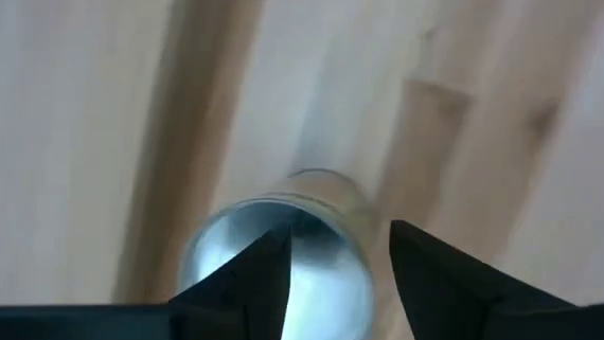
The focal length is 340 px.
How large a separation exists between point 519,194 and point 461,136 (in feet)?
0.15

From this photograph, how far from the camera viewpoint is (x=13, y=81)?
0.642 ft

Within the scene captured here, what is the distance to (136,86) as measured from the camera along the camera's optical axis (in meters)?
0.18

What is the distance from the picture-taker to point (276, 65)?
0.21m

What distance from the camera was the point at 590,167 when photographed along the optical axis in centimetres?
18.4

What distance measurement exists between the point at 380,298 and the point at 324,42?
0.16m

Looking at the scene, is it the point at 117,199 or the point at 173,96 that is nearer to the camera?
the point at 117,199

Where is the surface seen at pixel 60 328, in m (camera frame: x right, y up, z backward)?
(-0.025, -0.017, -0.036)

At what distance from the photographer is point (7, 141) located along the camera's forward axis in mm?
200

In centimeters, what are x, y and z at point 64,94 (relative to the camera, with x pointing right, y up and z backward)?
(-13.1, 4.1, -19.1)

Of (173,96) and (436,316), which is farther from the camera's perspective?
(173,96)

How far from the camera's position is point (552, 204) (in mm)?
189

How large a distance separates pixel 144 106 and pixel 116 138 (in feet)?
0.08

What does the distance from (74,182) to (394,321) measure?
0.21 m

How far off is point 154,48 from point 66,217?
11.0cm

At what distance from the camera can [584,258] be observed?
7.39 inches

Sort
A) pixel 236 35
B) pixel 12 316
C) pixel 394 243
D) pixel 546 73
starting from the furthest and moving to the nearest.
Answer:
pixel 236 35 → pixel 546 73 → pixel 394 243 → pixel 12 316

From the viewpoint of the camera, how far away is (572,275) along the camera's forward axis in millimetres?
189

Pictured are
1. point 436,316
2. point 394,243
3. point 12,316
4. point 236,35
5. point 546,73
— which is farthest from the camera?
point 236,35

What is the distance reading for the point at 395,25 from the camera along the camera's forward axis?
7.74 inches

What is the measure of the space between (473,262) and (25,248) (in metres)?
0.24

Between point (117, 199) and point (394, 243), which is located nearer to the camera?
point (394, 243)

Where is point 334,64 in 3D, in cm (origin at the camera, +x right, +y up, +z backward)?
(1.9, 6.3, -20.5)
